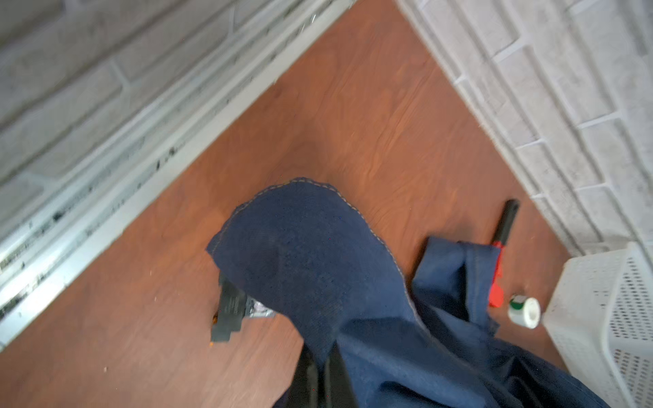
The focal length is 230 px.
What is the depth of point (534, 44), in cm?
35.3
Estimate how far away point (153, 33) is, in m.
0.213
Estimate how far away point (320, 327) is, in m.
0.088
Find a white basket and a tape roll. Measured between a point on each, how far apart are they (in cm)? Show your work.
White basket: at (590, 289), depth ≈ 47.0 cm
Tape roll: at (524, 313), depth ≈ 44.0 cm
Difference in the image plane ≈ 16.5 cm
Depth difference = 47.0 - 44.0 = 3.0 cm
Total distance = √(difference in the image plane² + depth difference²) = √(16.5² + 3.0²) = 16.8 cm
